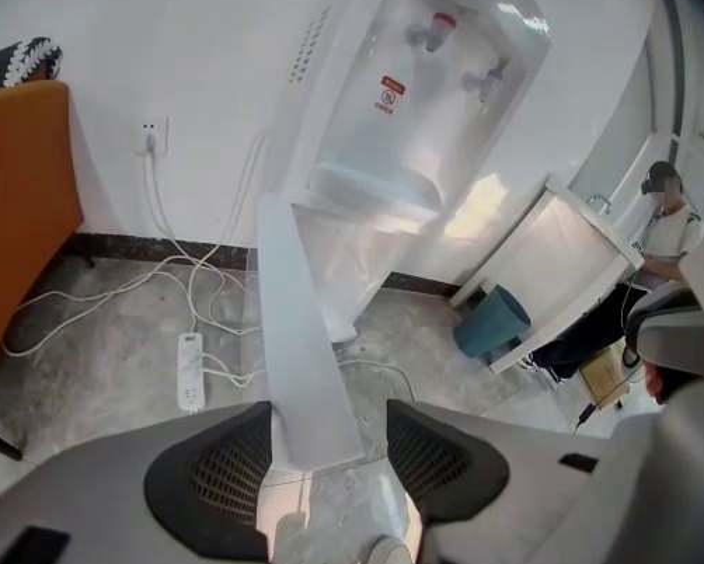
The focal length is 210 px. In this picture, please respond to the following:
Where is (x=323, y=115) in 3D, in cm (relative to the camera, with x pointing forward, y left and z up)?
(19.9, 2.7, 18.1)

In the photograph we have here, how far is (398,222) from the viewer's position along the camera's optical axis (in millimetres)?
339

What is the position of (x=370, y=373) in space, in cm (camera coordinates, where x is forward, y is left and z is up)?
(59.4, -6.0, -27.2)

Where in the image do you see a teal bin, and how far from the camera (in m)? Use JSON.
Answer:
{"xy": [490, 323], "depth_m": 0.783}

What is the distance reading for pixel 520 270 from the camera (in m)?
0.87

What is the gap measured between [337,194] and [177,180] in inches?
17.76

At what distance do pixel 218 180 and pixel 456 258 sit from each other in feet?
3.22

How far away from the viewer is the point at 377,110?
235 millimetres

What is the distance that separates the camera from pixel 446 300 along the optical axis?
3.803ft

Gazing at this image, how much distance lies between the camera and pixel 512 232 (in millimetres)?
924

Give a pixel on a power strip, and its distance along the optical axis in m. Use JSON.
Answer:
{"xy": [190, 372], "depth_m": 0.348}

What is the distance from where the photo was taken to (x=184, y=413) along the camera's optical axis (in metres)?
0.30

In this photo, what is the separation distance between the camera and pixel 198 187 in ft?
1.44

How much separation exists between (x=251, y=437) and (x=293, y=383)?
0.108 feet

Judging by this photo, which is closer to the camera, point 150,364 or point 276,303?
point 276,303

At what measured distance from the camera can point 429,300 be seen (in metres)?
1.07

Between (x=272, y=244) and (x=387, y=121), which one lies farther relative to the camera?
(x=387, y=121)

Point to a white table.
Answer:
[570, 261]

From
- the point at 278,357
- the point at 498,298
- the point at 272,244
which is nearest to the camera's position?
the point at 278,357

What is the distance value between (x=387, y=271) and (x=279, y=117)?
0.43 m
